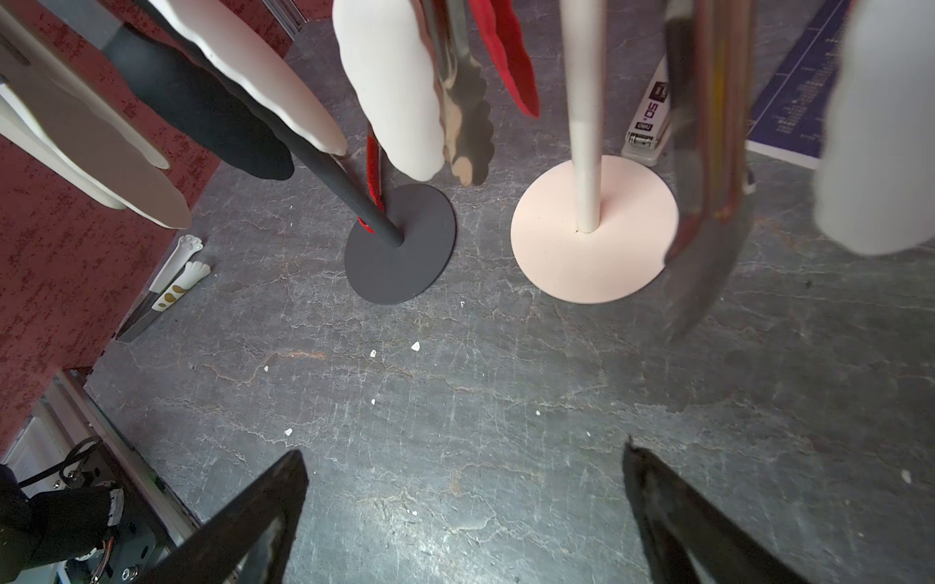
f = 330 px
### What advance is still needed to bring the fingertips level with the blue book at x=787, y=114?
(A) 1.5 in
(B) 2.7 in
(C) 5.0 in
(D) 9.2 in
D

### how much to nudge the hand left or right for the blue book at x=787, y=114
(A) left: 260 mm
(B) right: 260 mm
B

